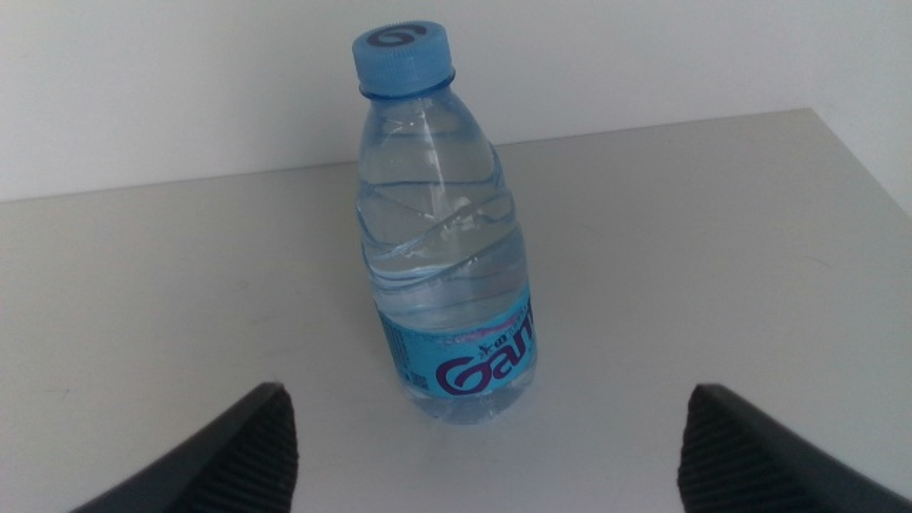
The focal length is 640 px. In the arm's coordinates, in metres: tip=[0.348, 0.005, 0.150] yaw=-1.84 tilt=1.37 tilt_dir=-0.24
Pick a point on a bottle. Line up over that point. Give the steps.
Bottle: pixel (445, 242)
Where the gripper would land: below the image
Error right in the image: about -0.014 m
Error up in the image: about 0.124 m
Image right, in the arm's axes = (cos(yaw), sin(yaw)) = (cos(-1.84), sin(-1.84)) = (-0.266, -0.964)
Image up, in the arm's axes = (-sin(yaw), cos(yaw)) = (0.964, -0.266)
Move = error right * image right + error up * image up = -0.014 * (-0.266, -0.964) + 0.124 * (0.964, -0.266) = (0.123, -0.019) m
Target = tip + move = (0.348, 0.005) + (0.123, -0.019) = (0.471, -0.014) m
Distance to move = sqrt(0.123^2 + (-0.019)^2) = 0.124 m
Lined up before moving (within 0.02 m)? 0.124 >= 0.02, so no
